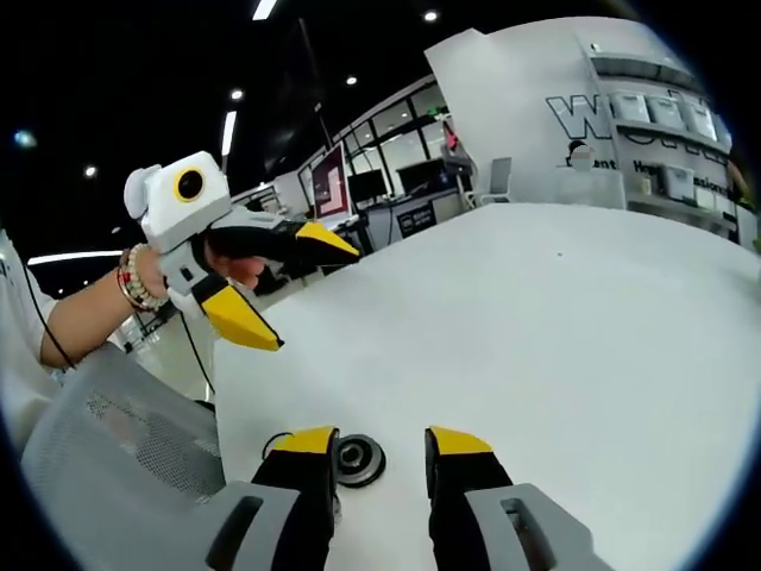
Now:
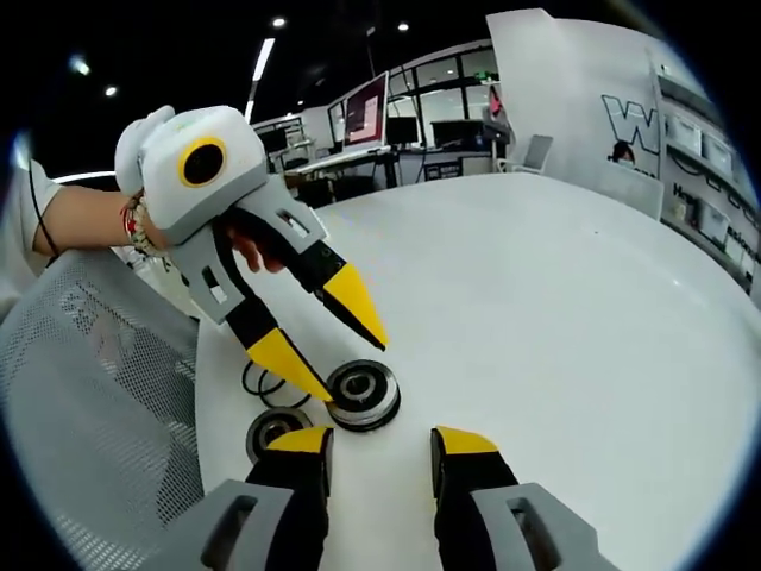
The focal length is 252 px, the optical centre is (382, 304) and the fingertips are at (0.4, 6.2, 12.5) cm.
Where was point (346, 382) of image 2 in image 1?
[342, 453]
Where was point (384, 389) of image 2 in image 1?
[371, 454]
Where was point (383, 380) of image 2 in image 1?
[369, 449]
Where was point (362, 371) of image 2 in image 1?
[352, 444]
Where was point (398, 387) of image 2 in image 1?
[383, 450]
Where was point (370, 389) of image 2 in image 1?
[360, 457]
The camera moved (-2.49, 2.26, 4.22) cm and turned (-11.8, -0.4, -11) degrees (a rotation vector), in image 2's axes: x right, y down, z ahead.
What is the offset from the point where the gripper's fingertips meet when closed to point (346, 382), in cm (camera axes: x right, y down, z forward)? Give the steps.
Match in image 1: (342, 453)
Lens distortion: too large to triangulate
Depth by eye ≈ 13.8 cm
Right of the camera ≈ -2.1 cm
Down from the camera ≈ 4.5 cm
Offset = (right, down, depth) − fingertips = (-2.1, 4.5, 13.8) − (0.4, 6.2, 12.5) = (-2.5, -1.7, 1.3) cm
Would closing now pinch that exact spot? maybe
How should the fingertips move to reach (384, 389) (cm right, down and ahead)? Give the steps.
Match in image 1: (371, 454)
Lens distortion: too large to triangulate
Depth by eye ≈ 13.3 cm
Right of the camera ≈ 0.1 cm
Down from the camera ≈ 4.7 cm
Offset = (right, down, depth) − fingertips = (0.1, 4.7, 13.3) − (0.4, 6.2, 12.5) = (-0.3, -1.5, 0.8) cm
Would closing now pinch that exact spot? maybe
